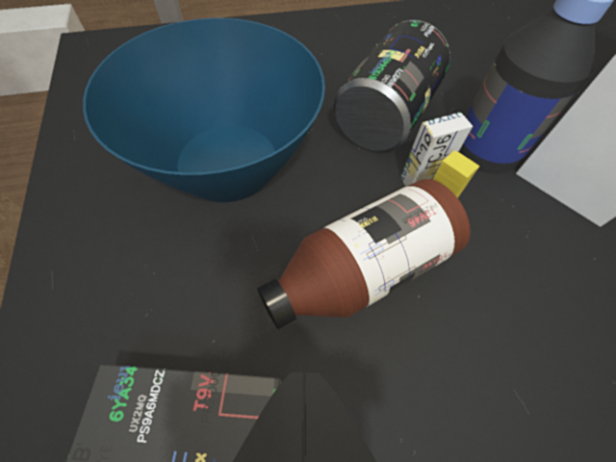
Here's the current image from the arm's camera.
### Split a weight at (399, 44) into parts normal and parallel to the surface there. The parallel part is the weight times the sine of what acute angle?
9°.

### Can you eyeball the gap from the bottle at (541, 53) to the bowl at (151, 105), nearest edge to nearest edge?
0.137 m.

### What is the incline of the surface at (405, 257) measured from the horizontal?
44°.

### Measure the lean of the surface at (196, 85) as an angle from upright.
26°.

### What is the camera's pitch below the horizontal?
60°.

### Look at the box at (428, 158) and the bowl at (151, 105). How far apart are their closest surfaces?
0.079 m.

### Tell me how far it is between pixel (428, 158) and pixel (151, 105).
0.237 m.

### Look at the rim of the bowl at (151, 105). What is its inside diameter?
0.166 m.

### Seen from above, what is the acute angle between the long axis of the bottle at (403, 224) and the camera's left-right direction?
30°.

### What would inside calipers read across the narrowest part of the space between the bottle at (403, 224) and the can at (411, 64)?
0.053 m.

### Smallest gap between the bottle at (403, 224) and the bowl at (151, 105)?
0.052 m.

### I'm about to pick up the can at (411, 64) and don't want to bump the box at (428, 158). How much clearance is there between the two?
0.018 m.

